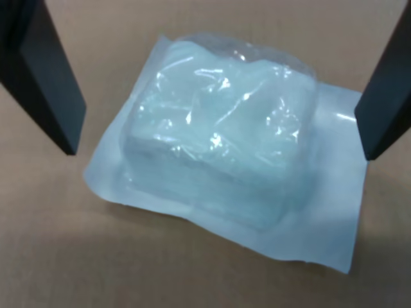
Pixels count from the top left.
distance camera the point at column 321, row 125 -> The point at column 321, row 125 sits about 14 centimeters away.
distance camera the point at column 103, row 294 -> The point at column 103, row 294 sits about 12 centimeters away.
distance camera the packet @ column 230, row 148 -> The packet @ column 230, row 148 sits about 11 centimeters away.
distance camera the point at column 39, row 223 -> The point at column 39, row 223 sits about 13 centimeters away.
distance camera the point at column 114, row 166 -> The point at column 114, row 166 sits about 13 centimeters away.
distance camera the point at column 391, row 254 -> The point at column 391, row 254 sits about 12 centimeters away.
